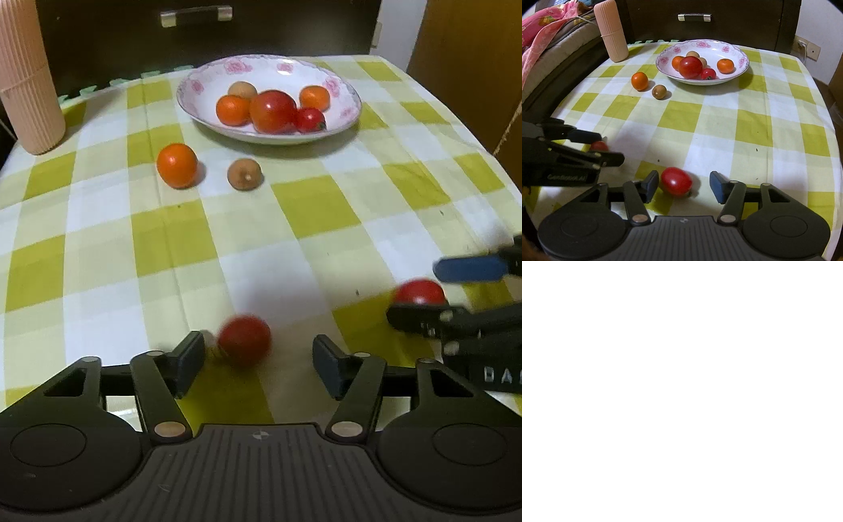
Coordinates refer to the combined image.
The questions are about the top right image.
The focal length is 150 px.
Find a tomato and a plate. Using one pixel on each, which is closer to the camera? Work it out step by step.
Tomato: at (676, 181), depth: about 12.7 cm
Plate: at (743, 60), depth: about 24.9 cm
Comparison: 12.7 < 24.9
Closer to the camera: tomato
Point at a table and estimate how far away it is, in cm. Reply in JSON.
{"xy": [723, 128], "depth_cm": 20.1}
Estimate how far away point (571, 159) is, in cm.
10.5
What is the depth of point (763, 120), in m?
0.200
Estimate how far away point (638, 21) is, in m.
0.350
